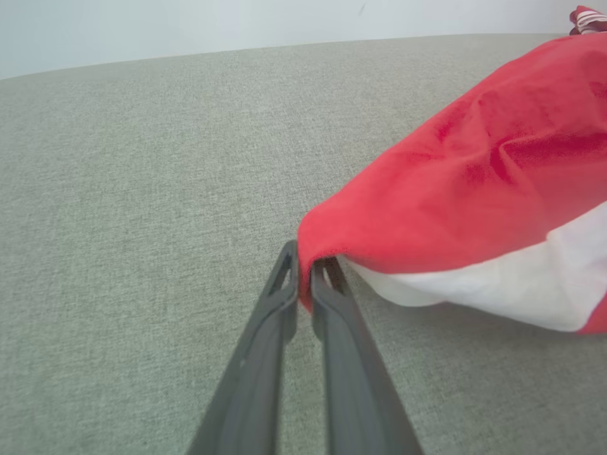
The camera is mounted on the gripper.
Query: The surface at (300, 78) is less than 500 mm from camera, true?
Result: Yes
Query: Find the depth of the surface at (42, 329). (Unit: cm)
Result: 13.6
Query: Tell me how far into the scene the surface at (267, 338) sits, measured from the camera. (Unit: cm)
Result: 7.0
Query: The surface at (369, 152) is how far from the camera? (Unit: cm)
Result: 21.5
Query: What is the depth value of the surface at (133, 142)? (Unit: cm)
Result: 22.0
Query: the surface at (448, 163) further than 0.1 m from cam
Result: Yes
